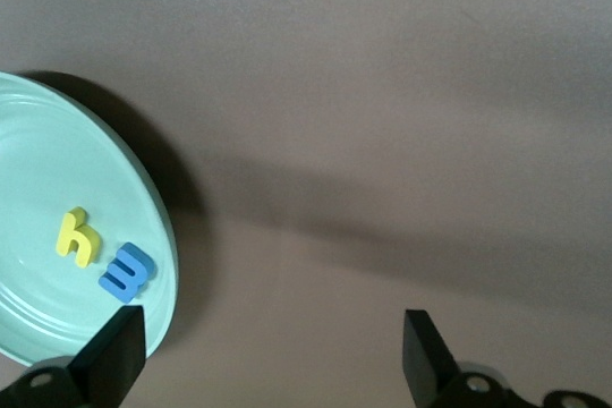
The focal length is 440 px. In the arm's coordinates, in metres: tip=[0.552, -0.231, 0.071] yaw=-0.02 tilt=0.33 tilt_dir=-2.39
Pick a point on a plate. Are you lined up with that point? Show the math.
Plate: pixel (25, 154)
Spot straight below the gripper: (317, 236)
Error right in the image ≈ -0.180 m
Error up in the image ≈ 0.037 m
Image right, in the arm's axes = (cos(yaw), sin(yaw)) = (cos(-0.02), sin(-0.02)) = (1.000, -0.020)
Image up, in the arm's axes = (-sin(yaw), cos(yaw)) = (0.020, 1.000)
Move = error right × image right + error up × image up = -0.180 × (1.000, -0.020) + 0.037 × (0.020, 1.000) = (-0.179, 0.041) m
Target = tip + move = (0.552, -0.231) + (-0.179, 0.041) = (0.373, -0.190) m
Distance to move = √((-0.179)² + 0.041²) = 0.184 m
Lined up (within 0.02 m)? 0.184 ≥ 0.02, so no
